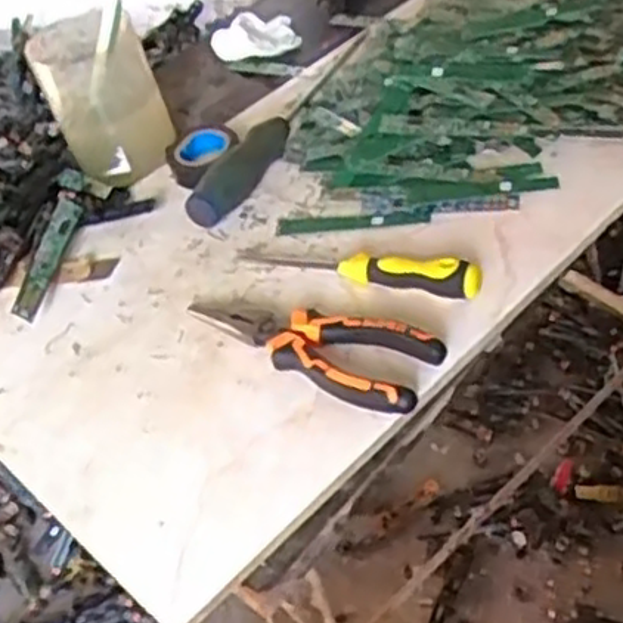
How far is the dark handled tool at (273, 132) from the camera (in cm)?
67.9
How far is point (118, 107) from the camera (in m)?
0.63
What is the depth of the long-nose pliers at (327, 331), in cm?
52.3
